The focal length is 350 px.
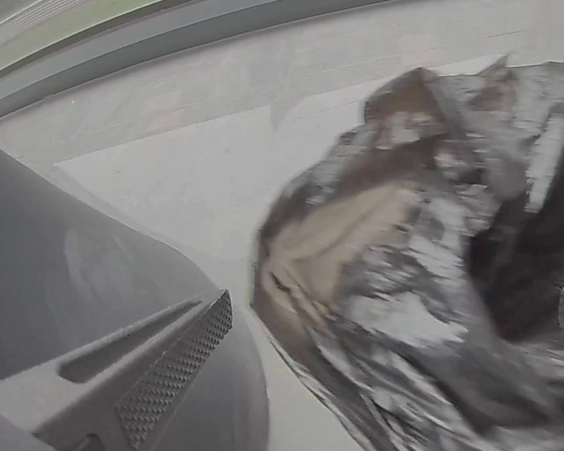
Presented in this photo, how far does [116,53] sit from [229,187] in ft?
1.14

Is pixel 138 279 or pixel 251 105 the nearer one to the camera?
pixel 138 279

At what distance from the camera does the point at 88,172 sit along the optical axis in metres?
0.52

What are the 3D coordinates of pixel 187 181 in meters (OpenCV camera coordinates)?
(-0.121, -0.052, 0.456)

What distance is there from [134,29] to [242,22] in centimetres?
20.6

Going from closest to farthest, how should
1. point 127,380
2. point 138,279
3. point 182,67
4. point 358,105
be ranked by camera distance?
point 127,380
point 138,279
point 358,105
point 182,67

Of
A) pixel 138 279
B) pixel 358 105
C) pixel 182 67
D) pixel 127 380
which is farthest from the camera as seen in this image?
pixel 182 67

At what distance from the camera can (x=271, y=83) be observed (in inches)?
18.29

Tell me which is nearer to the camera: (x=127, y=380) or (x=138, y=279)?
(x=127, y=380)

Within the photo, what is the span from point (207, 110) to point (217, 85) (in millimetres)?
45

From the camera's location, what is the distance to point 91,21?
56.9 centimetres

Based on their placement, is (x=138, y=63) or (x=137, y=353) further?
(x=138, y=63)

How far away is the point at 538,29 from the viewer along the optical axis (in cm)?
35.4

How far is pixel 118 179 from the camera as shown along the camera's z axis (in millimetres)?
496

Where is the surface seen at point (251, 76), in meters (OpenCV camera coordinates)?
(-0.052, -0.210, 0.482)

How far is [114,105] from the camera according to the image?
556mm

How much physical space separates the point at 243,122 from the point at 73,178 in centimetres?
29.2

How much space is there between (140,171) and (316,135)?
252mm

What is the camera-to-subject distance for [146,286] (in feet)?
0.73

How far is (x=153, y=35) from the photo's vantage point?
0.52 metres

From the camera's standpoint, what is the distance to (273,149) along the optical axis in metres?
0.43

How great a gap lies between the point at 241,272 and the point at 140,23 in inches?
18.31

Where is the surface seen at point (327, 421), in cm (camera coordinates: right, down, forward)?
(3.2, 18.6, 32.1)
